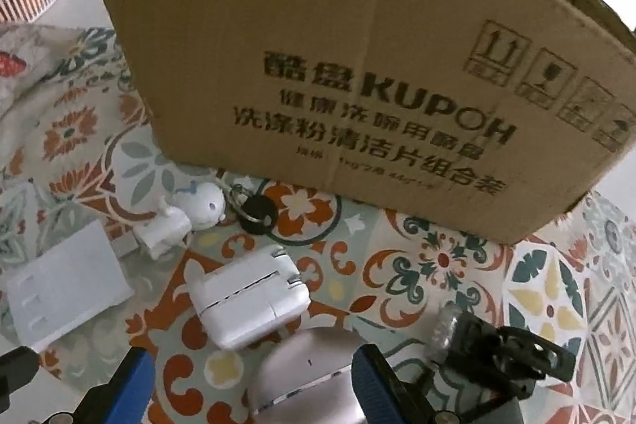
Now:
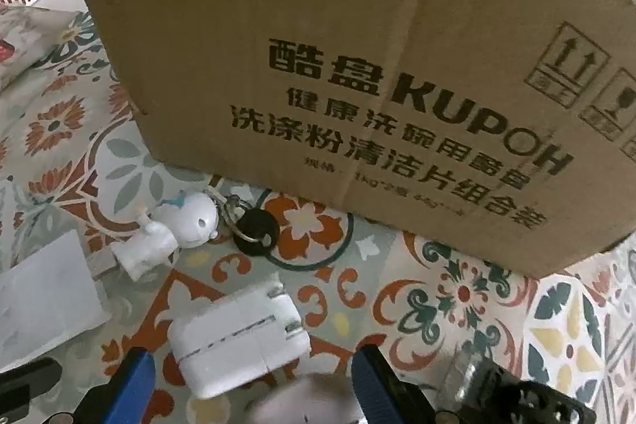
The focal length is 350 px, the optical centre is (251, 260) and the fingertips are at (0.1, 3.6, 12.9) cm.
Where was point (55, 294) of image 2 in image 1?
[80, 278]
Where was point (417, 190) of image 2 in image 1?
[391, 168]
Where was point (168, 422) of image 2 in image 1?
[188, 383]
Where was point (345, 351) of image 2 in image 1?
[340, 311]
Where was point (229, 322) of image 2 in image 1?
[241, 281]
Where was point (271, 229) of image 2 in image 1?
[271, 212]
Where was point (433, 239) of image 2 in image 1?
[412, 215]
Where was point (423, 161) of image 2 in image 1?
[392, 143]
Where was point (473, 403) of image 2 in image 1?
[457, 349]
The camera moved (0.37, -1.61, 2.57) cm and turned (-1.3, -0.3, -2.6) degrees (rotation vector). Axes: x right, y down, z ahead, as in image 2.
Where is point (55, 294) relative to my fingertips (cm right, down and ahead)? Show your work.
Same point in image 1: (80, 278)
Lens distortion: too large to triangulate
Depth by eye ≈ 14.6 cm
Right of the camera ≈ -9.3 cm
Down from the camera ≈ 1.6 cm
From the fingertips = (right, down, depth) - fingertips = (-9.3, 1.6, 14.6) - (0.1, 3.6, 12.9) = (-9.4, -2.0, 1.7) cm
Would closing now pinch that exact spot? no
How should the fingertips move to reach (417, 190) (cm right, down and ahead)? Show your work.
Same point in image 1: (391, 168)
Lens distortion: noticeable, but triangulation still works here
Corrected for the turn = (391, 168) rotated by (1.3, 0.3, 2.6) degrees = (398, 166)
Shift in y = 166 - 190 = -24 px
Pixels from centre = 166 - 260 = -94 px
Depth = (focal length * move down - pixels from centre * move ahead) / shift = (350 * (-1.61) - (-94) * 2.57) / (-24) = (-563.5 - (-241.58)) / (-24) = -321.92 / (-24) = 13.4 cm
Right of the camera ≈ 7.0 cm
Down from the camera ≈ -3.0 cm
From the fingertips = (right, down, depth) - fingertips = (7.0, -3.0, 13.4) - (0.1, 3.6, 12.9) = (6.9, -6.6, 0.5) cm
Would closing now pinch that exact spot? no
